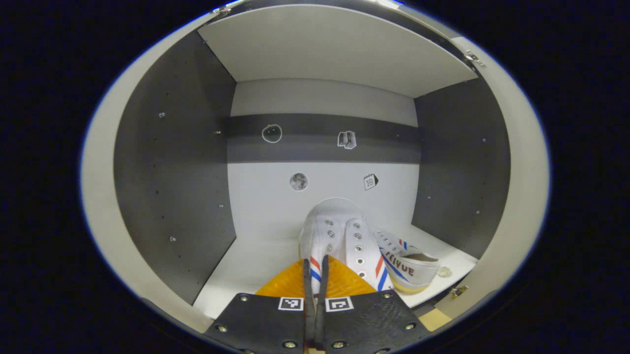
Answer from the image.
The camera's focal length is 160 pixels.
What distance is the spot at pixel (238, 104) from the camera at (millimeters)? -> 215 mm.
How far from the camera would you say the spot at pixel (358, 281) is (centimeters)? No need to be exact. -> 8 cm.
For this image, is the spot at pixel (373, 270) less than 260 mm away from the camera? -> Yep.
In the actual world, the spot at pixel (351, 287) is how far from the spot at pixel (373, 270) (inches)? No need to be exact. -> 2 in.
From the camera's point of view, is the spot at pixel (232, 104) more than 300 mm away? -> Nope.
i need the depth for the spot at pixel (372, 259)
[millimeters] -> 127 mm.
